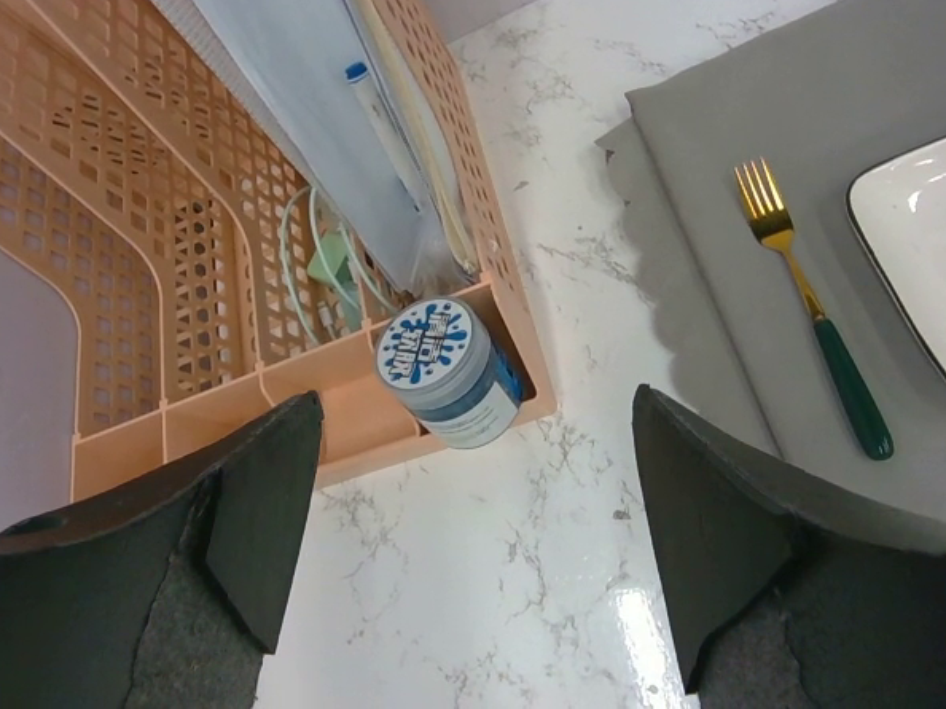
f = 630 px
Operator: For alignment with the grey placemat at (x=871, y=78), would you move the gripper left or right?
Robot: right
Operator: Distance from the end of the fingers to the glossy white plate at (x=916, y=206), please. Give it in centimetres.
Robot: About 33.2cm.
Operator: How far must the fingertips go to be at the fork at (x=765, y=207)? Give it in centimetres.
Robot: 31.8cm, roughly.
Operator: How far laterally do the gripper fingers have to travel to be aligned with the handle at (x=867, y=423)? Give it in centimetres.
Robot: Estimate: 21.0cm to the right.
Operator: How far ahead of your fingertips is the handle at (x=867, y=423), counting only the way the gripper faces? Give it in centimetres.
Robot: Still 9.3cm.
